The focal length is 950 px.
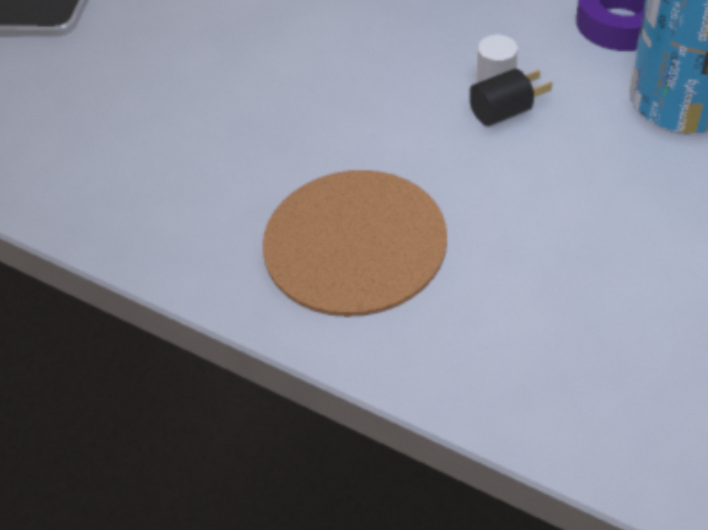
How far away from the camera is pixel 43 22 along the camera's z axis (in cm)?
62.5

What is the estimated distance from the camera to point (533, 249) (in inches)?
19.35

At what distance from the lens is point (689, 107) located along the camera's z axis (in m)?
0.513

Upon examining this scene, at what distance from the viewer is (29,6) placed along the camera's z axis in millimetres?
637

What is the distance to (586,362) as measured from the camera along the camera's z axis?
1.468 feet

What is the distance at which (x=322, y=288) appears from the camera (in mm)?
482

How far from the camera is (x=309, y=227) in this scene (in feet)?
1.663
